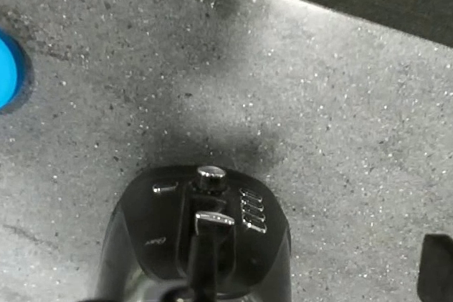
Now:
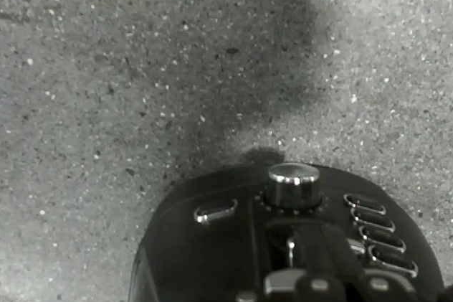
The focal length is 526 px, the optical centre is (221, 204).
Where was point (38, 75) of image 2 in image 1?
[67, 92]
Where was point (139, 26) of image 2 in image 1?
[134, 72]
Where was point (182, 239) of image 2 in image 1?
[144, 200]
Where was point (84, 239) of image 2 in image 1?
[79, 198]
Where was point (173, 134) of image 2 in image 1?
[146, 139]
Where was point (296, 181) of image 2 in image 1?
[212, 176]
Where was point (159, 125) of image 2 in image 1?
[138, 132]
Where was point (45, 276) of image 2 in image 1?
[49, 219]
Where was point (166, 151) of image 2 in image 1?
[140, 149]
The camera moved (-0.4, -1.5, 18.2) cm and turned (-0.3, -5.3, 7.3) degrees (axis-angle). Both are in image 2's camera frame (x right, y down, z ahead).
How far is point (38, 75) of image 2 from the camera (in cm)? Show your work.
Match in image 1: (67, 92)
Lens distortion: small
Corrected for the turn = (67, 92) rotated by (0.3, 5.3, -7.3) degrees = (106, 109)
Shift in x = 106 - 38 = 68 px
Pixels from centre = 106 - 221 = -115 px
Depth = (focal length × move right - pixels from centre × move ahead) / shift = (526 × (-0.4) - (-115) × 18.2) / 68 = (-210.4 - (-2093)) / 68 = 1882.6 / 68 = 27.7 cm
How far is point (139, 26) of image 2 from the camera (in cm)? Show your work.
Match in image 1: (134, 72)
Lens distortion: small
Corrected for the turn = (134, 72) rotated by (0.3, 5.3, -7.3) degrees = (167, 80)
Shift in y = 80 - 26 = 54 px
Pixels from centre = 80 - 204 = -124 px
Depth = (focal length × move down - pixels from centre × move ahead) / shift = (526 × (-1.5) - (-124) × 18.2) / 54 = (-789 - (-2256.8)) / 54 = 1467.8 / 54 = 27.2 cm
